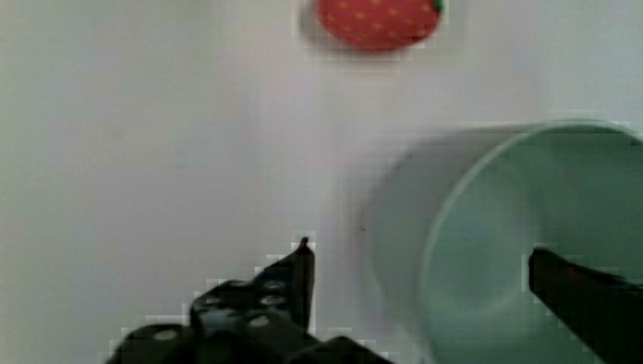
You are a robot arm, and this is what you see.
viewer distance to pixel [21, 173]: 232 mm
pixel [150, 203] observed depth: 229 mm
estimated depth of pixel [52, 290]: 232 mm
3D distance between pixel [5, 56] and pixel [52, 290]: 119 mm
